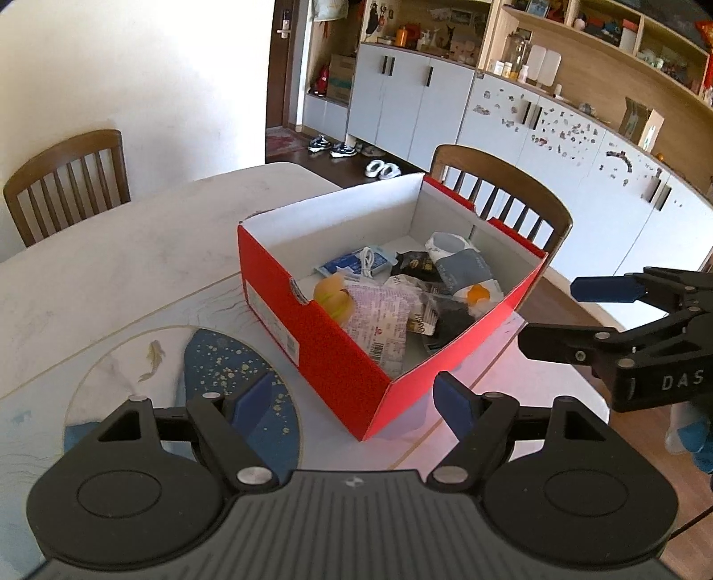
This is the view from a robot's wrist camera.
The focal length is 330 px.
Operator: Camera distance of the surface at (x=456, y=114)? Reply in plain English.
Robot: 1.78 m.
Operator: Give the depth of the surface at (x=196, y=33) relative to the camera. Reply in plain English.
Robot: It's 0.77 m away.
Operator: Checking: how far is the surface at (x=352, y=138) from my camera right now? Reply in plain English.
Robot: Roughly 2.60 m.
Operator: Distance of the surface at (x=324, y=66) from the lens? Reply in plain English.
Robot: Its depth is about 2.48 m.
